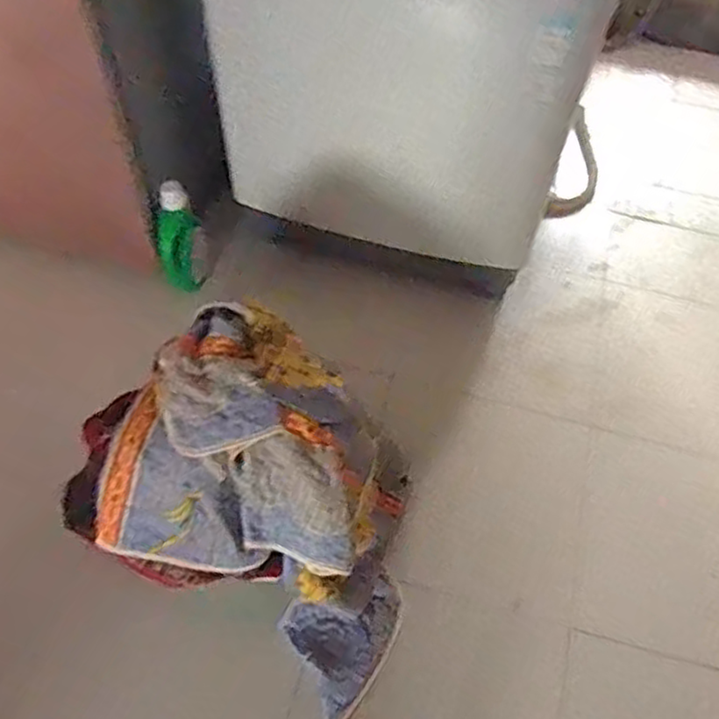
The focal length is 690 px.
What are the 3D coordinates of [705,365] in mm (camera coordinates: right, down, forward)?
(923, 16, 1819)

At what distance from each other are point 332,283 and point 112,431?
39.72 inches

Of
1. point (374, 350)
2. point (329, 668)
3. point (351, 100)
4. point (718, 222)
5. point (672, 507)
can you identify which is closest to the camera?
point (329, 668)

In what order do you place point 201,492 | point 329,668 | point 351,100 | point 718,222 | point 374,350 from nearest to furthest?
point 201,492 → point 329,668 → point 351,100 → point 374,350 → point 718,222

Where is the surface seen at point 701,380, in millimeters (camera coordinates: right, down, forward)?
(898, 57, 1790)

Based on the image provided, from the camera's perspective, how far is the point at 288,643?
138.6 cm

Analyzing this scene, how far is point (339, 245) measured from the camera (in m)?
2.072

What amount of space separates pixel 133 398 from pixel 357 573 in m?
0.575

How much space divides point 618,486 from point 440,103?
1081 millimetres

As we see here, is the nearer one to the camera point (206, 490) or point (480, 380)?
point (206, 490)

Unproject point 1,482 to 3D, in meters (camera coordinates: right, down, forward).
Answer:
(-1.062, 0.367, 2.096)

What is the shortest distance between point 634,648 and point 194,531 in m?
0.947

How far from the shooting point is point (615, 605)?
158.1cm

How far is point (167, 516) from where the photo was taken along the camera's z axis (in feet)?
3.901

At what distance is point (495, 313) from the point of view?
199.8 centimetres

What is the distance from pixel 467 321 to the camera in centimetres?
201.1

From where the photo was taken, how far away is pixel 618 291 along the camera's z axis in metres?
2.047

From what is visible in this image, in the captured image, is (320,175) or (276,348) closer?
(276,348)

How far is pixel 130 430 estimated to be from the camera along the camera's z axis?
1213mm

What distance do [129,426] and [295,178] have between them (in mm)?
1019

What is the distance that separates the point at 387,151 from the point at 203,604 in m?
1.256

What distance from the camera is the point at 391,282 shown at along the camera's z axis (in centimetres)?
208.1

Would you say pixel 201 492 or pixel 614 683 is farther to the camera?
pixel 614 683
